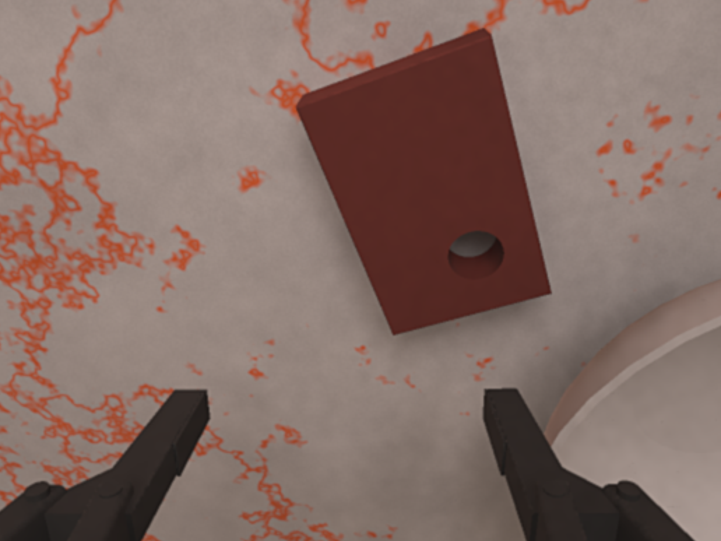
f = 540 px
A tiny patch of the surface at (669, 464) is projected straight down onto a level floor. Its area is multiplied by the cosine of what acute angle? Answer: 8°
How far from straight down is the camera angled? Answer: 31°
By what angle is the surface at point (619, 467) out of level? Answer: 34°
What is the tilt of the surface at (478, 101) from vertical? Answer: 90°
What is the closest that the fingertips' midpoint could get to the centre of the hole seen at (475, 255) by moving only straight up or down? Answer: 2 inches
